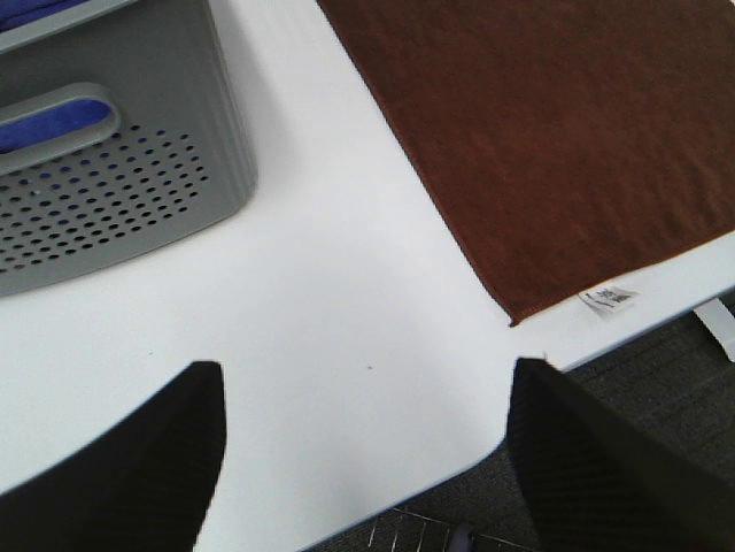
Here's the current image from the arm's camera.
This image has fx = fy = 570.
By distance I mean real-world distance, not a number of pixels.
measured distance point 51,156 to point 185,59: 3.2 inches
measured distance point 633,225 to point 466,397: 6.8 inches
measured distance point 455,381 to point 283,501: 4.8 inches
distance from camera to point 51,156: 10.9 inches
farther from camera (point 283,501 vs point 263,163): point 263,163
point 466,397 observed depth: 13.6 inches
